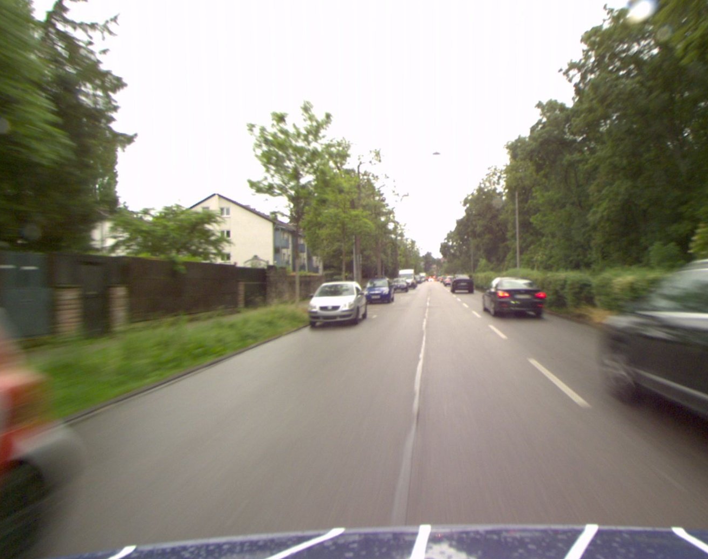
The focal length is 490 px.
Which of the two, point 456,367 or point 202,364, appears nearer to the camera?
point 456,367

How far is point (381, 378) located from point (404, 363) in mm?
1333

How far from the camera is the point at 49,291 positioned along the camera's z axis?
12259 mm

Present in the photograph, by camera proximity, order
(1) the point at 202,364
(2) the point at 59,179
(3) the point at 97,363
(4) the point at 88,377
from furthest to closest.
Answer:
(2) the point at 59,179 > (1) the point at 202,364 > (3) the point at 97,363 > (4) the point at 88,377

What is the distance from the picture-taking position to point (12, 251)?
11971 mm

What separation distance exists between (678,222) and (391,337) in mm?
24288

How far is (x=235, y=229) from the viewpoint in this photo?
6320 cm

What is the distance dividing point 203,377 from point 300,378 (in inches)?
76.4

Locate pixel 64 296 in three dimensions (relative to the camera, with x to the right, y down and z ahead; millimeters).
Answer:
(-6530, 394, 12547)

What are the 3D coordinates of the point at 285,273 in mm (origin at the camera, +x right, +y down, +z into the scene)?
(-3702, -361, 29354)

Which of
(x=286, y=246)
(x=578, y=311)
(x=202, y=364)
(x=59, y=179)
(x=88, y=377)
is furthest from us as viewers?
(x=286, y=246)

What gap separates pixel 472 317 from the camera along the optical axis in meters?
18.0

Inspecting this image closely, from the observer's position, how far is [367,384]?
25.4 ft

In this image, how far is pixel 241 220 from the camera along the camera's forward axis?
63.1m

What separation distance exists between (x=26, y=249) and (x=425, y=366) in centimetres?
1028

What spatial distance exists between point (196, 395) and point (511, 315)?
10657mm

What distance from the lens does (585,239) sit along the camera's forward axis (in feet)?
116

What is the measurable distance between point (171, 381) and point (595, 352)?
811cm

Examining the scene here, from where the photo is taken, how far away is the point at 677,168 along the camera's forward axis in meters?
27.8

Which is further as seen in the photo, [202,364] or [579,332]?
[579,332]

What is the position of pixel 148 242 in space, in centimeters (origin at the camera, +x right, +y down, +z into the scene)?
(-906, -165, 2403)

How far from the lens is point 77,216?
12977 mm
